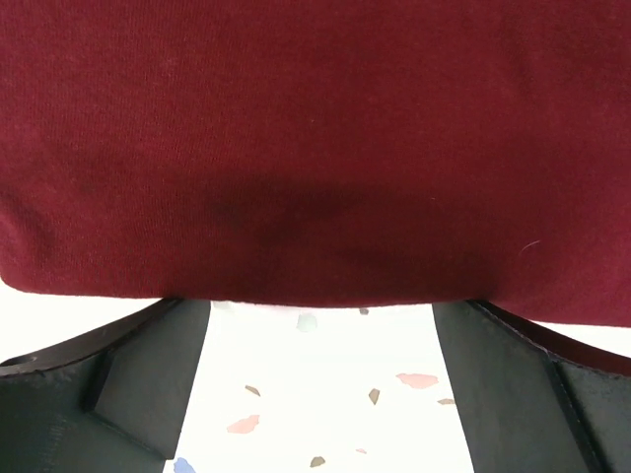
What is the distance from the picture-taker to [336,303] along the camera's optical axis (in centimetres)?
12.7

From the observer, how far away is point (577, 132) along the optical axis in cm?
10.8

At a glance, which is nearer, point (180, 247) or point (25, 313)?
point (180, 247)

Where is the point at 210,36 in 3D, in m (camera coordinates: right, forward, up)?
(-0.027, 0.093, 0.050)

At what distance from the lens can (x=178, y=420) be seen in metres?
0.119

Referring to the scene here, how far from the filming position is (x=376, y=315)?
160 mm

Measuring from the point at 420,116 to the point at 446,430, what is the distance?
166mm

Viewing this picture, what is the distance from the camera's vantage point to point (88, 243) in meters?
0.111

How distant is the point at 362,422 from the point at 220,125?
0.160 meters

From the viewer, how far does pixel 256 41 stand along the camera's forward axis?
0.094 metres

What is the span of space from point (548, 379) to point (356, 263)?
6.0cm

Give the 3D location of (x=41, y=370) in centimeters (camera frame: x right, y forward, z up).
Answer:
(-4.8, 6.5, -2.2)

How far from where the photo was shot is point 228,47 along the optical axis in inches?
3.70

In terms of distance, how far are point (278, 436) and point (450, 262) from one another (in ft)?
0.450

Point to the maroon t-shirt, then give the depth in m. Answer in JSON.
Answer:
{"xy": [315, 148], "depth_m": 0.105}

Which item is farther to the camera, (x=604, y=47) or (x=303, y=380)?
(x=303, y=380)

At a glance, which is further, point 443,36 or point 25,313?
point 25,313

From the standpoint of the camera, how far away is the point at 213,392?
0.182m
